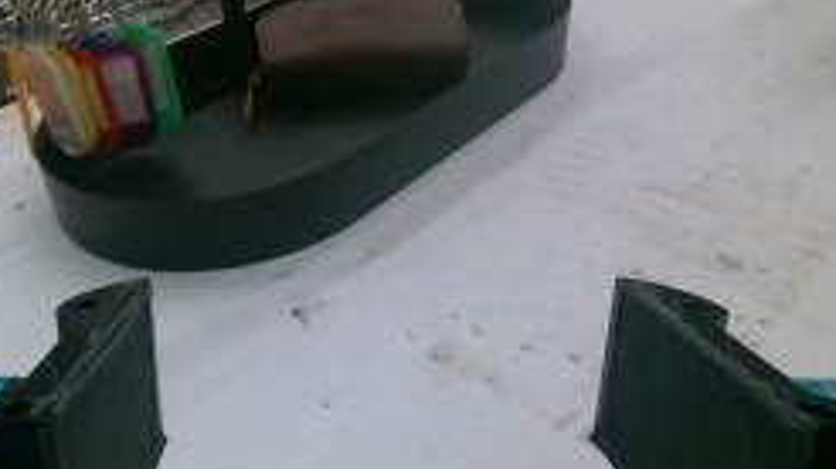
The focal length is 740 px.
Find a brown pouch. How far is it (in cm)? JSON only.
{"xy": [358, 45], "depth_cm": 35.9}
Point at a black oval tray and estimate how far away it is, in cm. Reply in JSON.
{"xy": [263, 212], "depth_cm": 26.2}
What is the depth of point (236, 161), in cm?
33.7
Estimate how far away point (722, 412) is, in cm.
8.3
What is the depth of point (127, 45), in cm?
30.6
